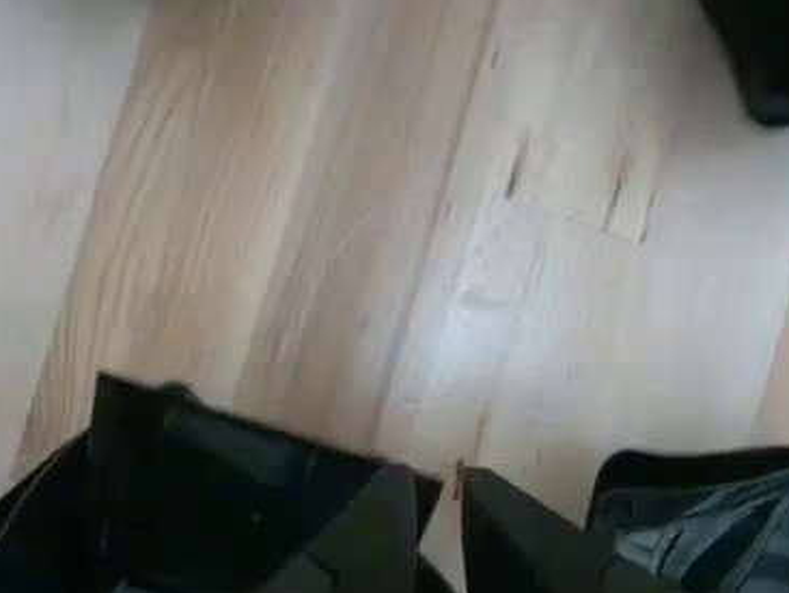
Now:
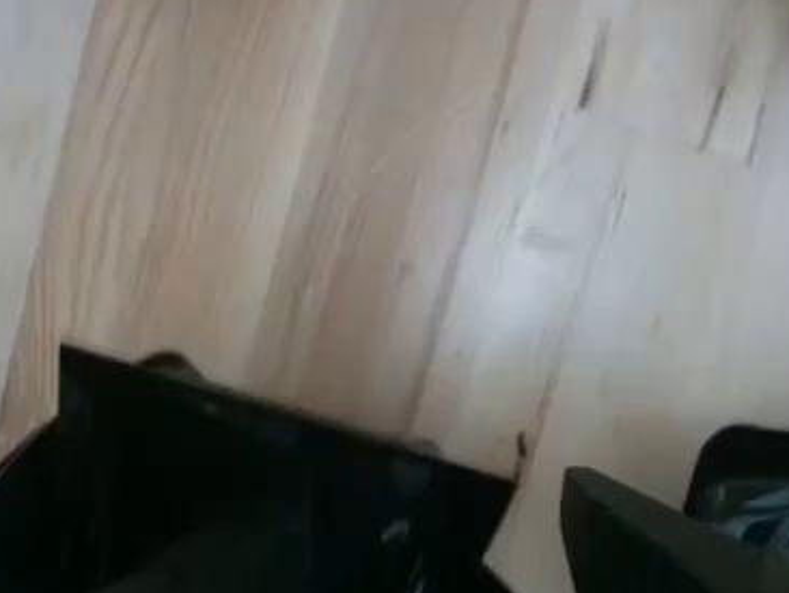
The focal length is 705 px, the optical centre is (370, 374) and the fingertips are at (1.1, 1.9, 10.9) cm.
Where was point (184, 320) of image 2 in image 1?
[184, 359]
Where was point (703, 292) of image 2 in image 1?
[608, 343]
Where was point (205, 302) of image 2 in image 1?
[202, 346]
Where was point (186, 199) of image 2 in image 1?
[188, 263]
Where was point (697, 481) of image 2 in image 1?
[595, 493]
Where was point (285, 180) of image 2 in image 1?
[269, 249]
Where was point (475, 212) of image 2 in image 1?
[422, 278]
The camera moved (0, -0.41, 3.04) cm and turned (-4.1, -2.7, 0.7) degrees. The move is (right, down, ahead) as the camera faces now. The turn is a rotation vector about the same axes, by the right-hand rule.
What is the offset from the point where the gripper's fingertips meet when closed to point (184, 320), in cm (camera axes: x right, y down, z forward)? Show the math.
Same point in image 1: (184, 359)
Lens distortion: small
With the camera's turn undone = (184, 359) rotated by (4.1, 2.7, -0.7) degrees = (218, 311)
Parallax in x = 218 - 184 = 34 px
Pixels from centre = 218 - 370 = -152 px
Depth = (focal length * move right - pixels from centre * move ahead) / parallax = (705 * 0 - (-152) * 3.04) / 34 = (0 - (-462.08)) / 34 = 462.08 / 34 = 13.6 cm
Right of the camera = (x - centre x) * depth / focal length = (184 - 370) * 13.6 / 705 = -3.6 cm
Down from the camera = (y - centre y) * depth / focal length = (320 - 374) * 13.6 / 705 = -1.0 cm
From the fingertips = (right, down, depth) - fingertips = (-3.6, -1.0, 13.6) - (1.1, 1.9, 10.9) = (-4.7, -2.9, 2.7) cm
Between the fingers? no
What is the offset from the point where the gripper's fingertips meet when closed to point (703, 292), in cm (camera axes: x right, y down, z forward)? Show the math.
Same point in image 1: (608, 343)
Lens distortion: small
With the camera's turn undone = (608, 343) rotated by (4.1, 2.7, -0.7) degrees = (646, 288)
Parallax in x = 646 - 703 = -57 px
Pixels from centre = 646 - 370 = 276 px
Depth = (focal length * move right - pixels from centre * move ahead) / parallax = (705 * 0 - 276 * 3.04) / (-57) = (0 - 839.04) / (-57) = -839.04 / (-57) = 14.7 cm
Right of the camera = (x - centre x) * depth / focal length = (703 - 370) * 14.7 / 705 = 6.9 cm
Down from the camera = (y - centre y) * depth / focal length = (292 - 374) * 14.7 / 705 = -1.7 cm
From the fingertips = (right, down, depth) - fingertips = (6.9, -1.7, 14.7) - (1.1, 1.9, 10.9) = (5.8, -3.6, 3.8) cm
Between the fingers? no
